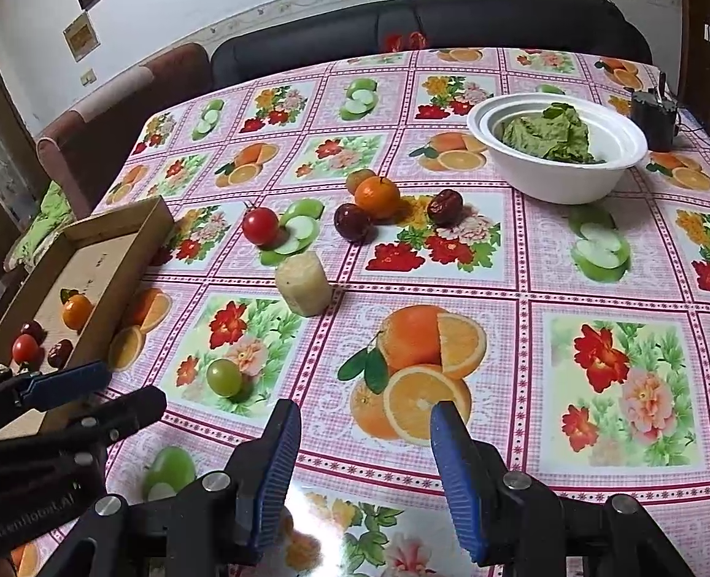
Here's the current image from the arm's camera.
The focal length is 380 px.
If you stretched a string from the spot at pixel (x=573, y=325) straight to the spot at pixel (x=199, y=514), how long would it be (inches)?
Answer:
8.3
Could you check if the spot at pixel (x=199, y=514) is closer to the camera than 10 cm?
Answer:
Yep
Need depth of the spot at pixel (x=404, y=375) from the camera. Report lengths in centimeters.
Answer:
20.3
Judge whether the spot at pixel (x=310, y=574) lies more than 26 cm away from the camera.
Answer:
Nope
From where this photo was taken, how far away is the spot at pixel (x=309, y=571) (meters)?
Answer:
0.137
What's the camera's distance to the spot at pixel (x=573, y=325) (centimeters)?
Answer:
19.5
